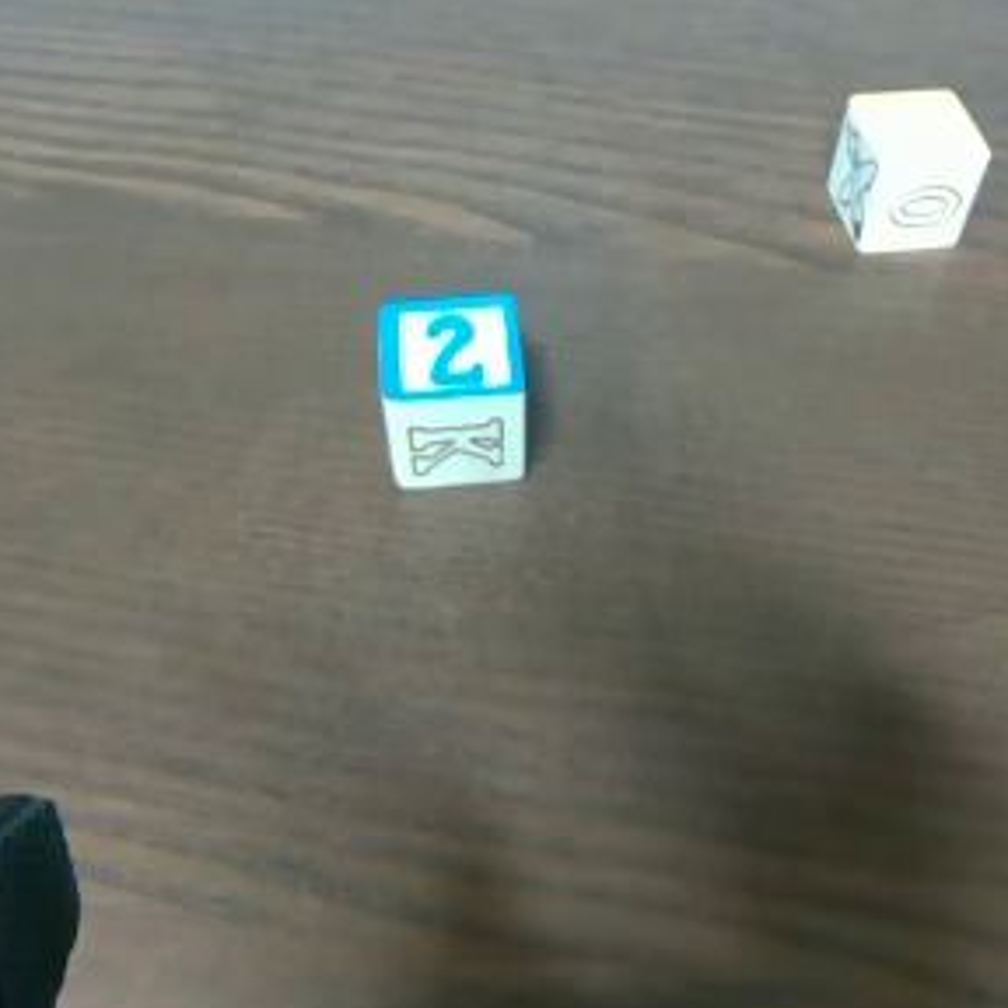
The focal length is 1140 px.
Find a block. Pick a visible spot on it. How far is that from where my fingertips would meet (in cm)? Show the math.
Where the fingertips would meet: pixel (572, 862), depth ≈ 9.5 cm
Block: pixel (911, 159), depth ≈ 29.0 cm
Ahead = object depth - fingertip depth = 29.0 - 9.5 = 19.5 cm
Right of the fingertips ≈ 8.5 cm
Down from the fingertips ≈ -11.1 cm
Total distance = sqrt(ahead^2 + right^2 + down^2) = sqrt(19.5^2 + 8.5^2 + (-11.1)^2) = 24.0 cm
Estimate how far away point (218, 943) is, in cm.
19.6
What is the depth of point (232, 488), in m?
0.255
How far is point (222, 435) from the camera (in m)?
0.264
